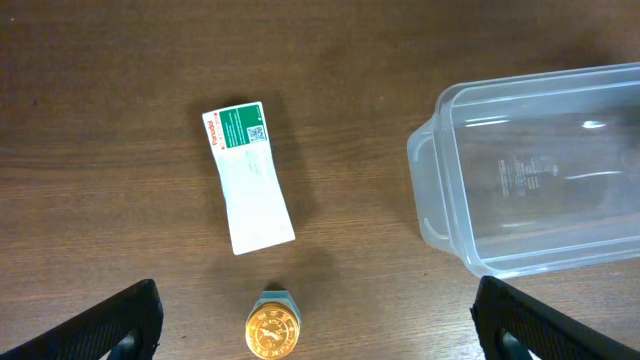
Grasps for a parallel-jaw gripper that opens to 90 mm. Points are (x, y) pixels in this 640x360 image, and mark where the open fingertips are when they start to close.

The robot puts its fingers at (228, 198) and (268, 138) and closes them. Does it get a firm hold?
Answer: No

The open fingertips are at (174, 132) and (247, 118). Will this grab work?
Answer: No

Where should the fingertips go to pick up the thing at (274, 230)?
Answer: [[213, 187], [287, 169]]

